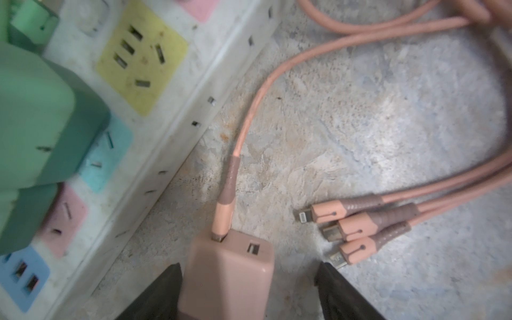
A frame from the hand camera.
[INFO] the multicolour power strip seen at 177,118 L/R of the fingertips: left
[INFO] Wrist camera up/down from the gripper's centerline toward the multicolour power strip seen at 177,118: up
